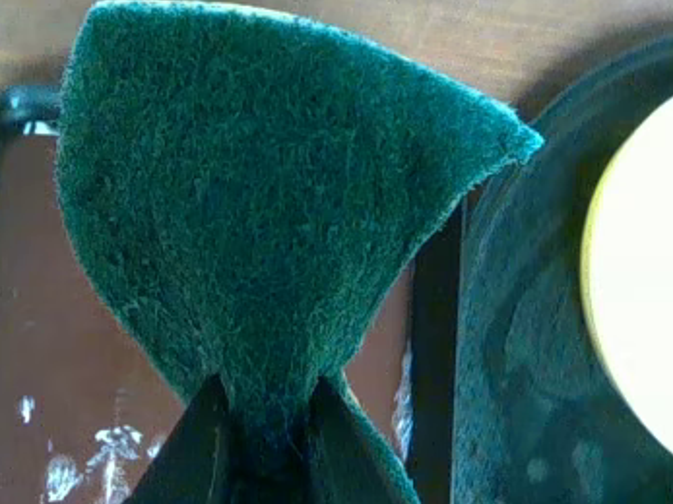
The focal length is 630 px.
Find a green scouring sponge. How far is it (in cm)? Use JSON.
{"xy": [262, 206], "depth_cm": 8.9}
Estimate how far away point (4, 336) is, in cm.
23.6
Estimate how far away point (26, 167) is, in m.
0.243
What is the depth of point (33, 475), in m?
0.232
